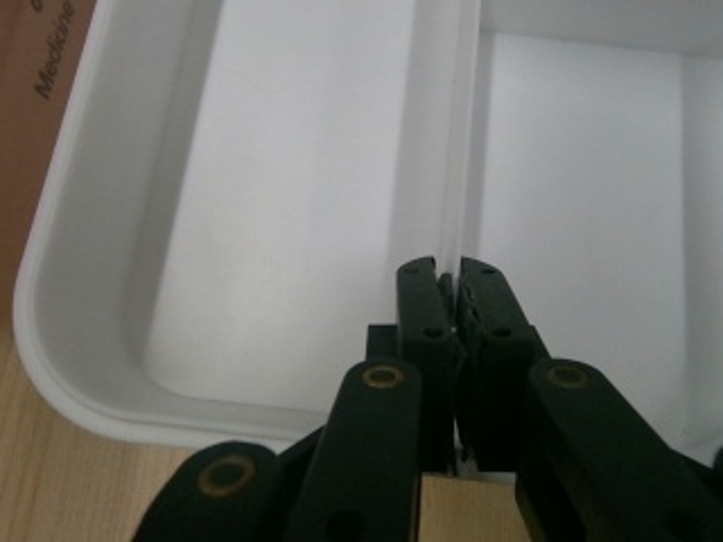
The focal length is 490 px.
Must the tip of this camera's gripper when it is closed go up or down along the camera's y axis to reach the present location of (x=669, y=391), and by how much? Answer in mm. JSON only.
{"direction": "down", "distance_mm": 36}

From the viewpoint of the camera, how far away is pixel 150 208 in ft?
0.603

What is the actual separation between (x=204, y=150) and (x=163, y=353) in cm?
7.7

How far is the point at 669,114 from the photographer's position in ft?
0.621

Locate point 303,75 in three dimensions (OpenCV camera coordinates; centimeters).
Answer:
(-2.3, -7.8, 19.7)

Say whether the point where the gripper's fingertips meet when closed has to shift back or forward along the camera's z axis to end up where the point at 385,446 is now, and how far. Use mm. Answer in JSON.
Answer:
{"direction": "back", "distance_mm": 53}

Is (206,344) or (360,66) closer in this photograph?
(206,344)

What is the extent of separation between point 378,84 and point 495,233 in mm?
75

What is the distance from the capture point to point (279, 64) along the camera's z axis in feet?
0.649

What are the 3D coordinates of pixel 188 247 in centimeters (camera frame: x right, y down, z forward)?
(-6.3, -0.9, 18.5)

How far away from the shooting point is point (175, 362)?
0.571 feet

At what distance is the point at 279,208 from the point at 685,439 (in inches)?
6.66

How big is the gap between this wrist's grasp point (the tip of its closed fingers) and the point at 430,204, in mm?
78

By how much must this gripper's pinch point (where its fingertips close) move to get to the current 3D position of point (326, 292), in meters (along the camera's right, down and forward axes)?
(-0.030, 0.000, 0.067)

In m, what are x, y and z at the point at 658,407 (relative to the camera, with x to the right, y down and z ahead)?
(0.106, 0.049, 0.168)

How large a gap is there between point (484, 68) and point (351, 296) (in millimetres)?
108

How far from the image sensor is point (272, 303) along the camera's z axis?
18.0 cm

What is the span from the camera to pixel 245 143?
19.2 cm

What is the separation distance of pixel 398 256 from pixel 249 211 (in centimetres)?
5.9

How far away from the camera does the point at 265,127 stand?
7.59 inches

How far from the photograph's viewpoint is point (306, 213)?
186mm

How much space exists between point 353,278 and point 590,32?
0.140 meters

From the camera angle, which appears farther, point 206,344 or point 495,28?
point 495,28

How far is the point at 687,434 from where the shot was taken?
0.166m
